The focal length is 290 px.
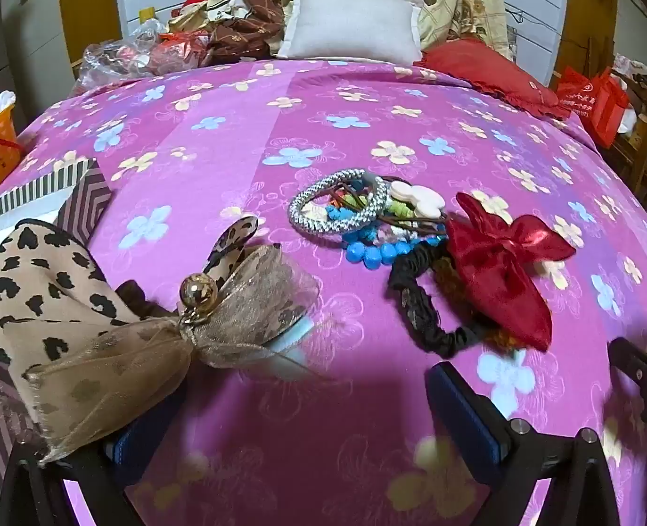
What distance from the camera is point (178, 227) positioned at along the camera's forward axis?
0.172 meters

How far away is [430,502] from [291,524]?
0.197ft

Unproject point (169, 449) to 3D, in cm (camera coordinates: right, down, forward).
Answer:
(-6.8, 8.2, 9.5)

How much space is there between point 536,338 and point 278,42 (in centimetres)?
85.5

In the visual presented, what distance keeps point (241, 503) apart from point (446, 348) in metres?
0.115

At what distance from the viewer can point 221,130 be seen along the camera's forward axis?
0.819ft

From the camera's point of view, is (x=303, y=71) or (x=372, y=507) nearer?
(x=372, y=507)

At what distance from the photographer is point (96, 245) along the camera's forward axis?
0.528ft

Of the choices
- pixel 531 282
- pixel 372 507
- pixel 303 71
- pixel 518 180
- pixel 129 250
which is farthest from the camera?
pixel 303 71

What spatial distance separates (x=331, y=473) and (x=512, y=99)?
0.655 m

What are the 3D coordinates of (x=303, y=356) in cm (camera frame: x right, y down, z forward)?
(-0.9, 4.3, 12.7)

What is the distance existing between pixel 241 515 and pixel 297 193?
188mm

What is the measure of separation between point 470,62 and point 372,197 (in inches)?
24.55

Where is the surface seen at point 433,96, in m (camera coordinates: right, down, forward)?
(0.157, -0.236, 0.341)

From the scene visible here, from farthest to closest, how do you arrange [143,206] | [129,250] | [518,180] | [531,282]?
1. [518,180]
2. [143,206]
3. [129,250]
4. [531,282]

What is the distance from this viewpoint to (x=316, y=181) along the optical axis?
0.187 meters

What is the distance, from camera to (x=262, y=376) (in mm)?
120

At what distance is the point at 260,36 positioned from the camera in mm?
603

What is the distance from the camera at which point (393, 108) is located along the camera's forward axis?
0.971ft

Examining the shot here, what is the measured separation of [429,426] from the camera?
109 mm

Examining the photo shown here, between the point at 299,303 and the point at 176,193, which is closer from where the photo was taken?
the point at 299,303

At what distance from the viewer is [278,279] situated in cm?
12.1

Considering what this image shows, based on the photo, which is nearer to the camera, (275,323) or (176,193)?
(275,323)
